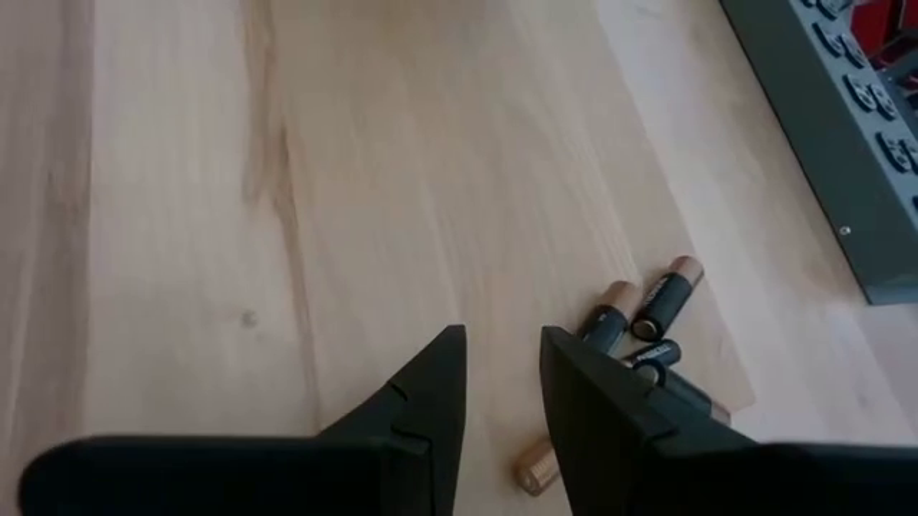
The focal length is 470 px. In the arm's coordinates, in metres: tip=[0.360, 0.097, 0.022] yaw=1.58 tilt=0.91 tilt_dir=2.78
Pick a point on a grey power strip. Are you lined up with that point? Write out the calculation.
Grey power strip: at (846, 128)
Where the gripper would land, going straight down: (450, 371)
Offset right in the picture ≈ 0.283 m
Offset up in the picture ≈ 0.188 m
Picture right, in the arm's axes = (cos(yaw), sin(yaw)) = (cos(1.58), sin(1.58)) = (-0.009, 1.000)
Picture up, in the arm's axes = (-sin(yaw), cos(yaw)) = (-1.000, -0.009)
Move = offset right · picture right + offset up · picture up = 0.283 · (-0.009, 1.000) + 0.188 · (-1.000, -0.009) = (-0.191, 0.281) m
New position = tip + move = (0.360, 0.097) + (-0.191, 0.281) = (0.169, 0.378) m
Distance to move = √((-0.191)² + 0.281²) = 0.340 m
Lined up (within 0.02 m)? 0.340 ≥ 0.02, so no
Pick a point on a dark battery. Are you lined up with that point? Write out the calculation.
Dark battery: at (670, 293)
Where the gripper would land, going straight down: (450, 371)
Offset right in the picture ≈ 0.092 m
Offset up in the picture ≈ 0.039 m
Picture right, in the arm's axes = (cos(yaw), sin(yaw)) = (cos(1.58), sin(1.58)) = (-0.009, 1.000)
Picture up, in the arm's axes = (-sin(yaw), cos(yaw)) = (-1.000, -0.009)
Move = offset right · picture right + offset up · picture up = 0.092 · (-0.009, 1.000) + 0.039 · (-1.000, -0.009) = (-0.040, 0.092) m
New position = tip + move = (0.360, 0.097) + (-0.040, 0.092) = (0.320, 0.189) m
Distance to move = √((-0.040)² + 0.092²) = 0.100 m
Lined up (within 0.02 m)? 0.100 ≥ 0.02, so no
